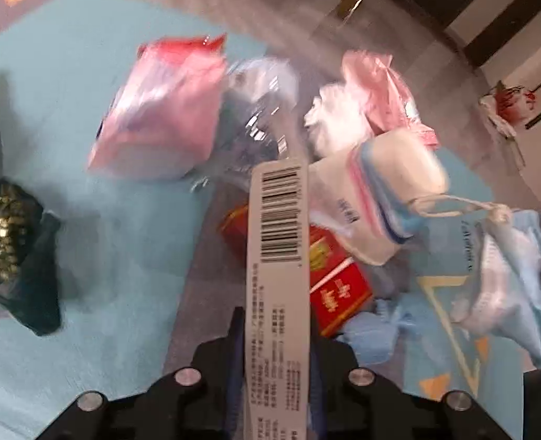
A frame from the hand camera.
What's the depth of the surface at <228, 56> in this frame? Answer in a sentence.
The surface at <228, 56> lies at roughly 0.288 m from the camera.
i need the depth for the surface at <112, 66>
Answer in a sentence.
The surface at <112, 66> is at a depth of 0.226 m.
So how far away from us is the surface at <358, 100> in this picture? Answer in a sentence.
The surface at <358, 100> is at a depth of 0.217 m.
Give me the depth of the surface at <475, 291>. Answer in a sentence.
From where the picture was taken, the surface at <475, 291> is about 0.112 m away.
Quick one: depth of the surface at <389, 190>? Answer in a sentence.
Seen from the camera, the surface at <389, 190> lies at a depth of 0.176 m.
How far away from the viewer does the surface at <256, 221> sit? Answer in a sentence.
In this image, the depth of the surface at <256, 221> is roughly 0.113 m.
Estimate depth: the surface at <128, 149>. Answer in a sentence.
From where the picture was taken, the surface at <128, 149> is about 0.159 m away.
